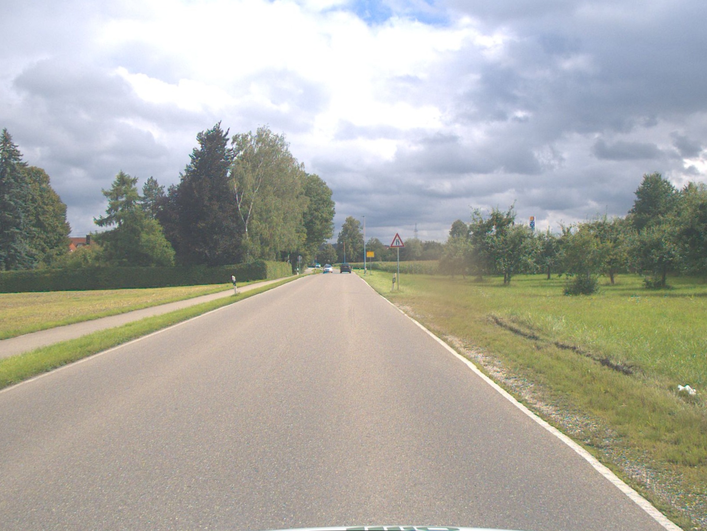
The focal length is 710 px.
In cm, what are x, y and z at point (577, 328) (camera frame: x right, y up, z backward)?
(485, -129, -1537)

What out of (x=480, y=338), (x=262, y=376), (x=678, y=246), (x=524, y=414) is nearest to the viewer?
(x=524, y=414)

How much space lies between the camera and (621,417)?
7.23 meters

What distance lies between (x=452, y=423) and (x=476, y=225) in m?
55.8

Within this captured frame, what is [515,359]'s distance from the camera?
1168 cm

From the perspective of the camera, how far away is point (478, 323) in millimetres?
18933

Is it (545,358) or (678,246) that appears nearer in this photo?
(545,358)

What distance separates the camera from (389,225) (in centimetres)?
3805

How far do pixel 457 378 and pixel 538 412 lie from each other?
203 centimetres

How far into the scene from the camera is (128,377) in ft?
32.7

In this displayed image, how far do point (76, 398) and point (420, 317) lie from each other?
41.9ft

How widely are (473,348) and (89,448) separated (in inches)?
331

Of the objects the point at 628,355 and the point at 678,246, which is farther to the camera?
the point at 678,246

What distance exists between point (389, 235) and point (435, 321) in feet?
59.3

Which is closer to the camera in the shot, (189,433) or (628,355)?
(189,433)

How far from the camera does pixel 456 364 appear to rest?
10902 millimetres

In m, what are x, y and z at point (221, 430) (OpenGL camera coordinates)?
(-1.21, -1.44, -6.56)

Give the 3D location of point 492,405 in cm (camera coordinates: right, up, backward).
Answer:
(154, -147, -788)

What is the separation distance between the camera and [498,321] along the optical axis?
19.7 m

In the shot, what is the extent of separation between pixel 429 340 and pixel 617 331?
3872mm

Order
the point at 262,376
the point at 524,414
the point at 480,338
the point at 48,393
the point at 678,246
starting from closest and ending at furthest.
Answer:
the point at 524,414 → the point at 48,393 → the point at 262,376 → the point at 480,338 → the point at 678,246

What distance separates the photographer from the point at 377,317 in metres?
19.9

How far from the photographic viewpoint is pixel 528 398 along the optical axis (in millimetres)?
8353
